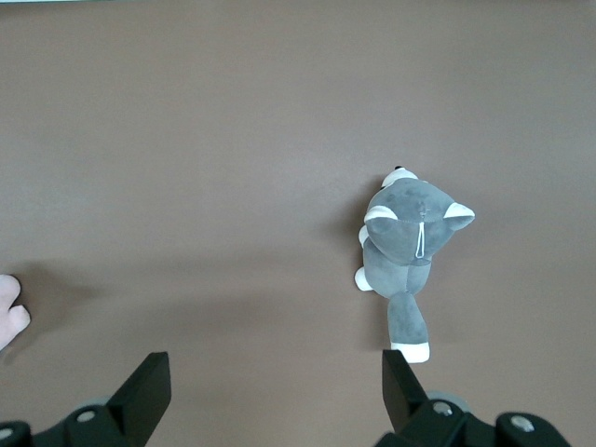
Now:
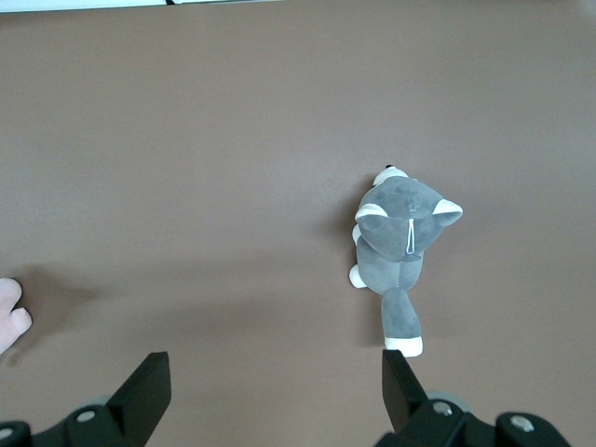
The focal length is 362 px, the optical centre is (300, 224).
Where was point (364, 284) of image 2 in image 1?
[370, 287]
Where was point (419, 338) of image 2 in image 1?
[426, 344]
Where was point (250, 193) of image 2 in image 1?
[256, 192]
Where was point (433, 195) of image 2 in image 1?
[444, 198]
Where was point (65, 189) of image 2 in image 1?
[66, 185]
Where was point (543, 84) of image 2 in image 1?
[556, 86]
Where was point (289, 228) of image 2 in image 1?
[294, 229]
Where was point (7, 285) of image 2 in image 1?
[6, 282]
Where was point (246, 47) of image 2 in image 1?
[253, 42]
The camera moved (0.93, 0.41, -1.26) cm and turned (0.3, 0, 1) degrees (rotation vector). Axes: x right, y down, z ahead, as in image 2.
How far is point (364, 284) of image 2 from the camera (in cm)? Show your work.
In image 1: (370, 287)
Lens distortion: small
With the camera's turn undone = (370, 287) rotated by (-0.3, 0, -1) degrees = (371, 288)
Parallax in x = 371 - 364 = 7 px, too small to triangulate
Depth ≈ 59.8 cm
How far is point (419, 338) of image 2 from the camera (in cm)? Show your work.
In image 1: (426, 344)
Lens distortion: small
With the camera's turn undone = (426, 344) rotated by (-0.3, 0, -1) degrees = (428, 344)
Parallax in x = 428 - 419 = 9 px, too small to triangulate
Depth ≈ 51.5 cm
